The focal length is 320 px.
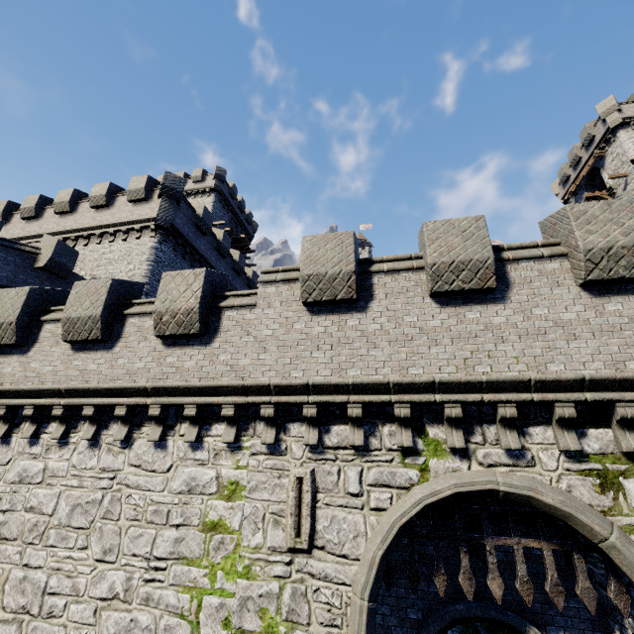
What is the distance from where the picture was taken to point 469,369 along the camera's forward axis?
654 cm

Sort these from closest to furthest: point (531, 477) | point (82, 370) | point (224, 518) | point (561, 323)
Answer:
point (531, 477) < point (561, 323) < point (224, 518) < point (82, 370)

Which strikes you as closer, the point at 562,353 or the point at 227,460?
the point at 562,353

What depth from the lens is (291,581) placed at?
6191 millimetres

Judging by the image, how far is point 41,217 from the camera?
2258 cm

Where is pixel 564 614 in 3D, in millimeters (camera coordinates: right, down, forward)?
(5443, 6555, 6980)

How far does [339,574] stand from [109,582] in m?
5.11

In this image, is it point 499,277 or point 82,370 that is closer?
point 499,277

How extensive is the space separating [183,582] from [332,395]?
4.93 meters

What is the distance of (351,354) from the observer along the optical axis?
284 inches

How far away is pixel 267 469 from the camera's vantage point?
7.11m

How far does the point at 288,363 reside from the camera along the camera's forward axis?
7.46 metres

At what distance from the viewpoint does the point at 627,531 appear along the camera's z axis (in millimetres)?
5438

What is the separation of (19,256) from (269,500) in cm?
1928

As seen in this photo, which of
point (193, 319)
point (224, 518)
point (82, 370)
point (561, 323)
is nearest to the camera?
point (561, 323)

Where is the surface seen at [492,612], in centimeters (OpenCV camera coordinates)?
(391, 657, 705)

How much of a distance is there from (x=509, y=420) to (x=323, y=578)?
4.74 meters

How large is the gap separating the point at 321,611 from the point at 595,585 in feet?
20.3

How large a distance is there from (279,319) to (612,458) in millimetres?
7212

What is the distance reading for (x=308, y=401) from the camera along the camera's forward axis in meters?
7.08

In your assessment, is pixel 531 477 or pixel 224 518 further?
pixel 224 518

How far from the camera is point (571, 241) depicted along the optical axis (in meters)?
6.84

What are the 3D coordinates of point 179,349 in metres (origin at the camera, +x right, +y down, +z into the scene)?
(-3.60, 0.84, 8.31)
